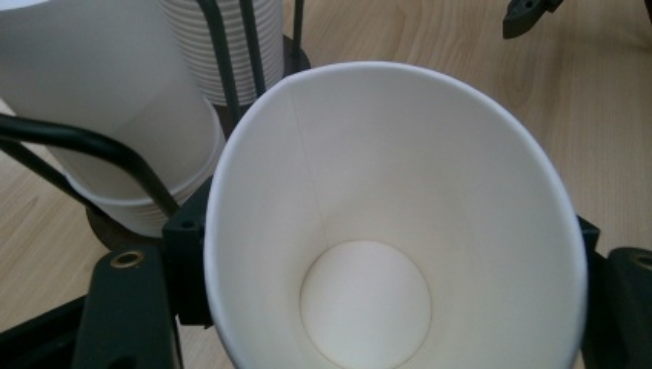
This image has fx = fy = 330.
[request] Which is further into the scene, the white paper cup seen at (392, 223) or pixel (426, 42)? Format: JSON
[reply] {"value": "pixel (426, 42)"}
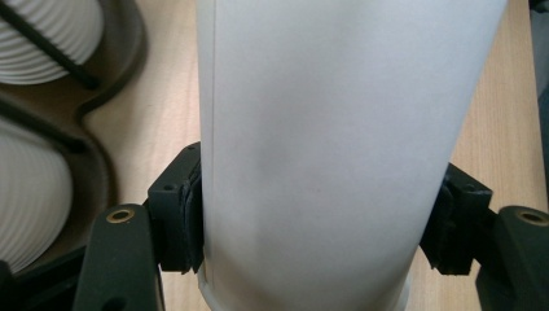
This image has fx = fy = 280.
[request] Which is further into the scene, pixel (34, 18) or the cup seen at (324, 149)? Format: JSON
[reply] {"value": "pixel (34, 18)"}
